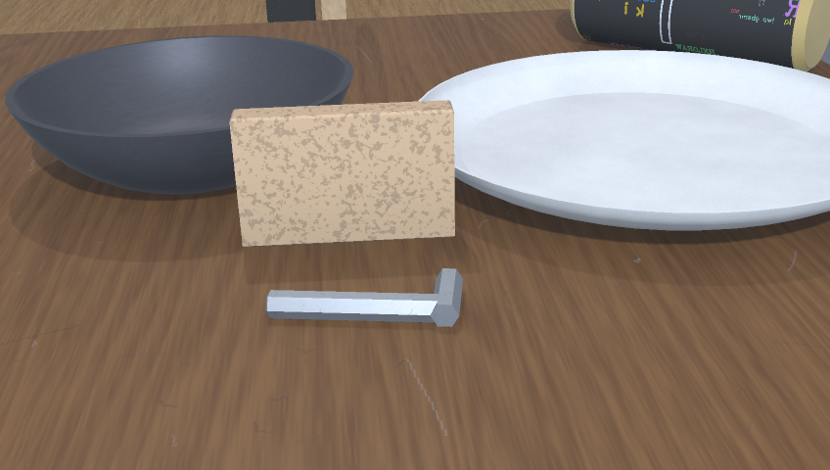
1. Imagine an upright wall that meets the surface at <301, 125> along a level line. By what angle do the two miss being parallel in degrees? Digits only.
0
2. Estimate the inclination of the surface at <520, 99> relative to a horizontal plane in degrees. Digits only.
24
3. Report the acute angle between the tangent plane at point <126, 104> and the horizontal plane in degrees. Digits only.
45
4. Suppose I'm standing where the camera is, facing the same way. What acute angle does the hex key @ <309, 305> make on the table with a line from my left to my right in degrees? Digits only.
5
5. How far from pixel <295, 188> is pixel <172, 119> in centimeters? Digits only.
14
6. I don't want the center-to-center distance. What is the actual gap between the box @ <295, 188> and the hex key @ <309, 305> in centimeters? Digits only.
4
